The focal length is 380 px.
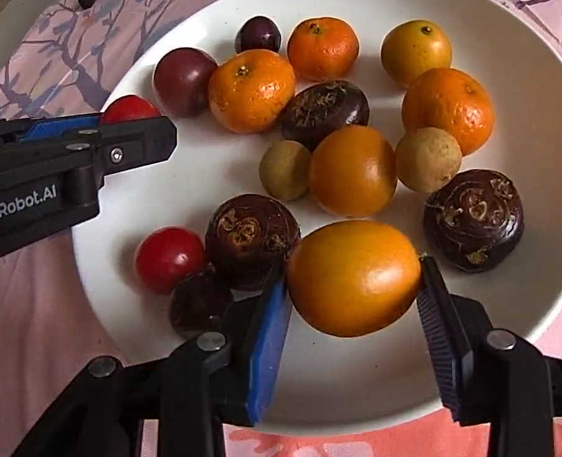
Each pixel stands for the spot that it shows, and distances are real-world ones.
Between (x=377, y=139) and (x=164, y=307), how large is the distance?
11.7cm

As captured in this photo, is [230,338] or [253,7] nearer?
[230,338]

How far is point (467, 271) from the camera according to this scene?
5.36 inches

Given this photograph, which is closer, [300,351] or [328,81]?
[300,351]

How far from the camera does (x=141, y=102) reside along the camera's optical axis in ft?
0.528

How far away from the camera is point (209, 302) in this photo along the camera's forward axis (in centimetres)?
13.8

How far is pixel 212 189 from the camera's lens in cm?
19.2

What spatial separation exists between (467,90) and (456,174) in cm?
3.7

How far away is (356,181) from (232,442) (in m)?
0.122

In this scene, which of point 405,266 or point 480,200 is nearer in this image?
point 405,266

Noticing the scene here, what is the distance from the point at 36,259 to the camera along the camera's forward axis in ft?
0.716

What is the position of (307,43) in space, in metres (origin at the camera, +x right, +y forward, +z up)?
(0.011, 0.179, 0.094)

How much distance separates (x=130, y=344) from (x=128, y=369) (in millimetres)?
64

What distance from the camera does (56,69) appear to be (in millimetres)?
332

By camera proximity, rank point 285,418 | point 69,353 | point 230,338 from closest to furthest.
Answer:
point 230,338 → point 285,418 → point 69,353

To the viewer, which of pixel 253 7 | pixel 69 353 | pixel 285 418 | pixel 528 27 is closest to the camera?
pixel 285 418

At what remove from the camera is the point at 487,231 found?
0.401ft

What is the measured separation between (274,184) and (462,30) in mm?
136

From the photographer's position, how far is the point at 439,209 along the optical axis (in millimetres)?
132

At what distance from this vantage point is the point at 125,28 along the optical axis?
0.315 m

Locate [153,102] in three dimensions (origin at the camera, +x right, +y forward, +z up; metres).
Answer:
(-0.081, 0.217, 0.073)

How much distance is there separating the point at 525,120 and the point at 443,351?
127mm

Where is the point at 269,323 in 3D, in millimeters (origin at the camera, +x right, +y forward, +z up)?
(-3, 93, -23)
